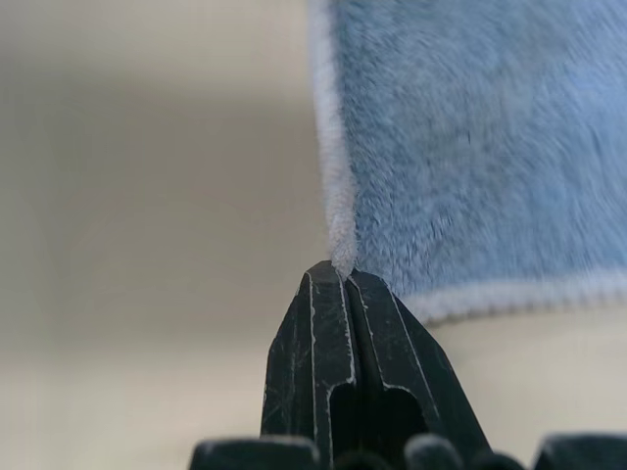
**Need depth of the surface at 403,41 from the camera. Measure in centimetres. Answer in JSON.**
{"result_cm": 10.3}

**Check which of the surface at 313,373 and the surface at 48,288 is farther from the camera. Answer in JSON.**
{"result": "surface at 48,288"}

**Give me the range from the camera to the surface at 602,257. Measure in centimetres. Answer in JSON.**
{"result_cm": 10.9}

